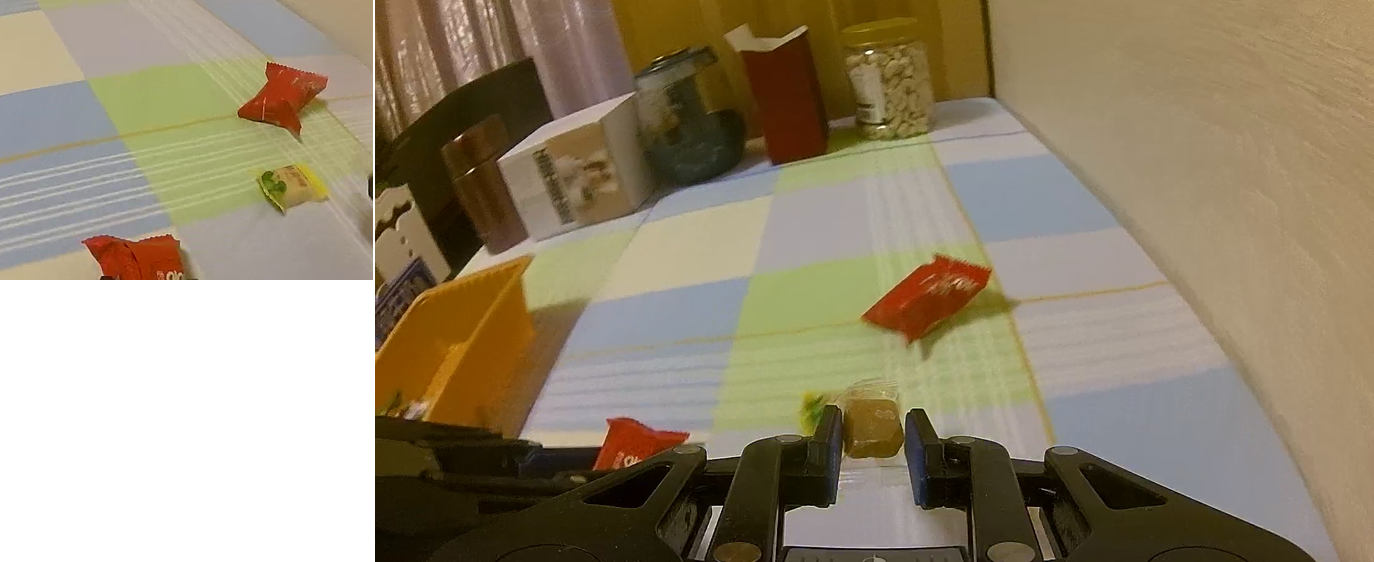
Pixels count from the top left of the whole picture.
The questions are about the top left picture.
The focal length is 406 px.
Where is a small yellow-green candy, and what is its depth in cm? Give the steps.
Location: (292, 188)
Edge pixels: (286, 165), (297, 205)
Size in the image = sqrt((297 - 286)^2 + (205 - 165)^2) = 41 px
Real size ≈ 2.5 cm
Depth = focal length * real size / size in the image = 406 * 2.5 / 41 = 24.8 cm
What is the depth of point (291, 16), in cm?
43.7
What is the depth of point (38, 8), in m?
0.381
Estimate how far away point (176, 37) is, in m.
0.361
